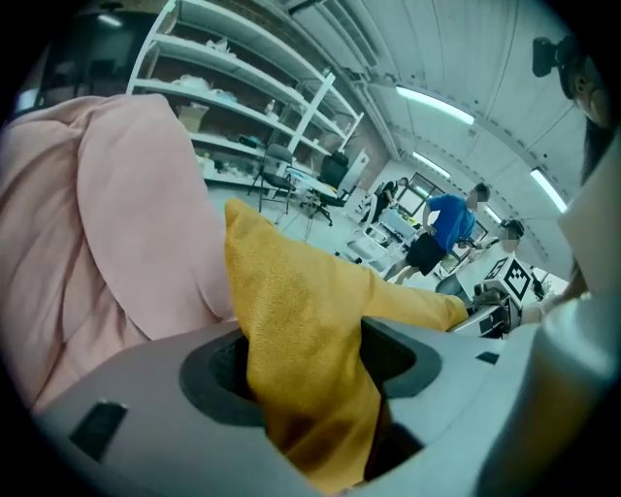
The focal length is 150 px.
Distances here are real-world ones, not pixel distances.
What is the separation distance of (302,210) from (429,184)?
500.8cm

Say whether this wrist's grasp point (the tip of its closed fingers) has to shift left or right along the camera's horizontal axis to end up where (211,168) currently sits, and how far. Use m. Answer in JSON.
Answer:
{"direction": "left", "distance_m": 1.122}

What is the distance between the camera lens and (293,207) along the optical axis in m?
2.31

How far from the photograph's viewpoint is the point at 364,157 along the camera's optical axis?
305.5cm

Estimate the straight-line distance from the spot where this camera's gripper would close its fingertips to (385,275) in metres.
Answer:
1.85

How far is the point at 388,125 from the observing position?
327.9cm

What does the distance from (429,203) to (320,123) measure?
2.17 meters

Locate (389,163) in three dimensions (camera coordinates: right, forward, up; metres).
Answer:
(2.935, 4.827, 3.194)

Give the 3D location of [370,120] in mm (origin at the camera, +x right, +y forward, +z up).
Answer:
(1494, 3002, 3301)

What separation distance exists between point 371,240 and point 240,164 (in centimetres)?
204.5

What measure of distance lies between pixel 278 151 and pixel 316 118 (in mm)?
962

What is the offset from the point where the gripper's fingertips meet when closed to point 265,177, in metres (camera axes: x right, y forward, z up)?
(-0.577, 1.500, 0.883)

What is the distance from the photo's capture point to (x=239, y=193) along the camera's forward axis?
69.98 inches

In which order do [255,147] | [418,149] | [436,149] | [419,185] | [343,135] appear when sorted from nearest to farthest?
[255,147]
[343,135]
[436,149]
[418,149]
[419,185]

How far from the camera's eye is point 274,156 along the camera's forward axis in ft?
5.40

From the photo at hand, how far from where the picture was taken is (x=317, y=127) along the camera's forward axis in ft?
7.90

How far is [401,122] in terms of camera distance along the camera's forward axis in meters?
2.81

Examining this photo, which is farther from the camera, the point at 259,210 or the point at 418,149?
the point at 418,149

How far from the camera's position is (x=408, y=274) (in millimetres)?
1525

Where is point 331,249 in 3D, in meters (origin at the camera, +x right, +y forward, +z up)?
(0.237, 1.892, -0.045)

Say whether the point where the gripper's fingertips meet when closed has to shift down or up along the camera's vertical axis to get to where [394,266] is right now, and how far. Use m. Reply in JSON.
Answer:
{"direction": "down", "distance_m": 0.186}

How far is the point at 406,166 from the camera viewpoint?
4525mm

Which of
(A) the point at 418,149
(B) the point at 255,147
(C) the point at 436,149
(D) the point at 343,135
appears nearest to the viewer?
(B) the point at 255,147

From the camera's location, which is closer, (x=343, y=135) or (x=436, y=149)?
(x=343, y=135)

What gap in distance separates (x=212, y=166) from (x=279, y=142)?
4.539 feet

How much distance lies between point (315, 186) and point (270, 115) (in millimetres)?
1231
